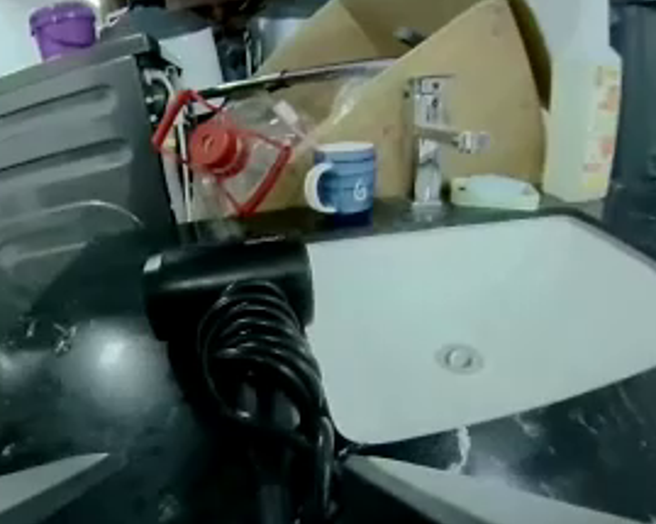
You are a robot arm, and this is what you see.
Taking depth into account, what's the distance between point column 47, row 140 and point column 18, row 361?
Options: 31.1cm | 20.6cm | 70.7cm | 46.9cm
46.9cm
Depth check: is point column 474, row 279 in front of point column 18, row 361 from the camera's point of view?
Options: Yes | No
No
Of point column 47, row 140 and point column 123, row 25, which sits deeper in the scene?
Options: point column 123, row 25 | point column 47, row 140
point column 123, row 25
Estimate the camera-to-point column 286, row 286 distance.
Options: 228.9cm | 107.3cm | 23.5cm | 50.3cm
23.5cm
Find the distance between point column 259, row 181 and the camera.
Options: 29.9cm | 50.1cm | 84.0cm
50.1cm
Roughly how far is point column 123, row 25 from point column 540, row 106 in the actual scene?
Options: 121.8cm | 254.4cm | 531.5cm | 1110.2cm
121.8cm
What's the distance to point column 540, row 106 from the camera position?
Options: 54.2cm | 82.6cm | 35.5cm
54.2cm
